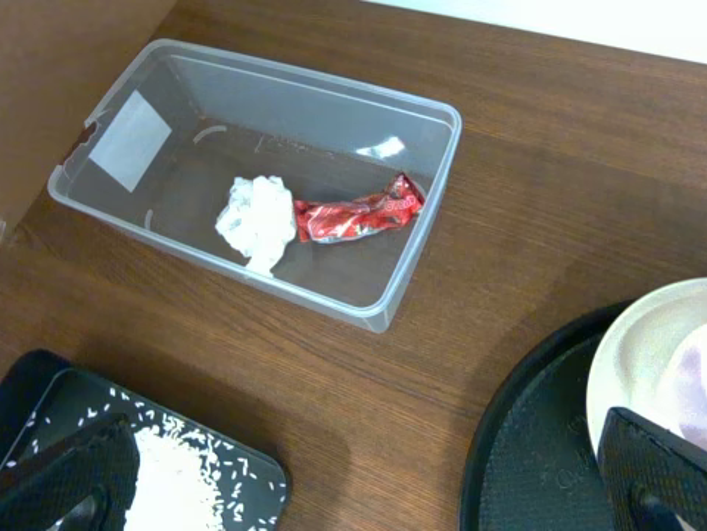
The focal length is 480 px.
[request] how much to nudge the hand left or right for the round tray at (x=533, y=486)
[1] left 12.0 cm
[2] right 12.0 cm
[reply] 2
[request] Could you estimate how far the white tissue at (x=255, y=226) is from the fingertips of the gripper?
[1] 71.8 cm
[2] 36.0 cm
[reply] 2
